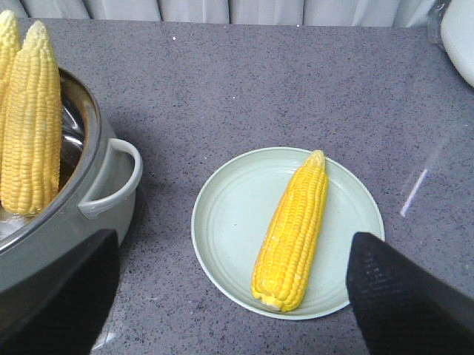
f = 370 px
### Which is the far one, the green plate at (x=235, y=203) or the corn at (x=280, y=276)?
The green plate, I'd say.

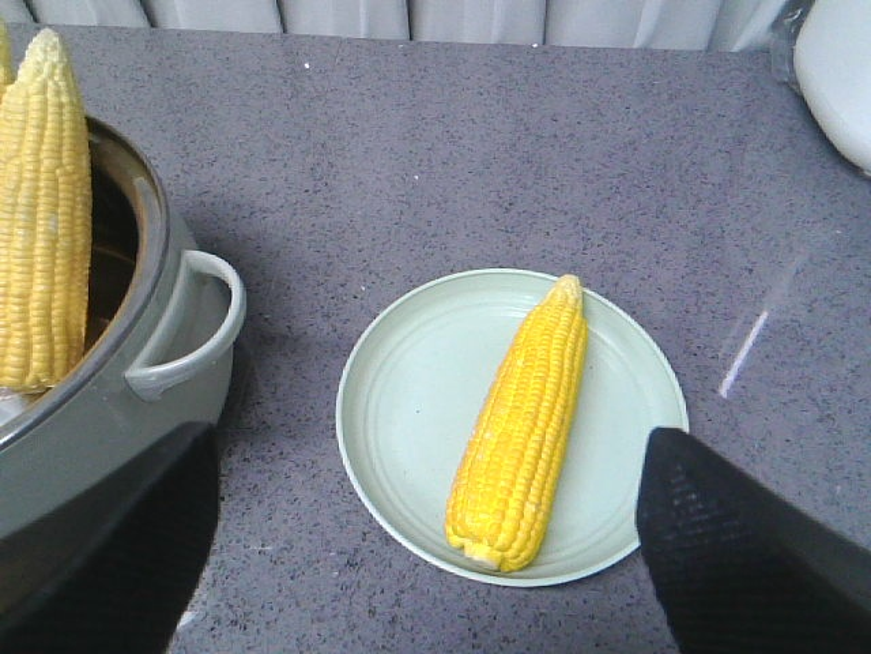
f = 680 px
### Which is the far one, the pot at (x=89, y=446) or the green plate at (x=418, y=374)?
The green plate, I'd say.

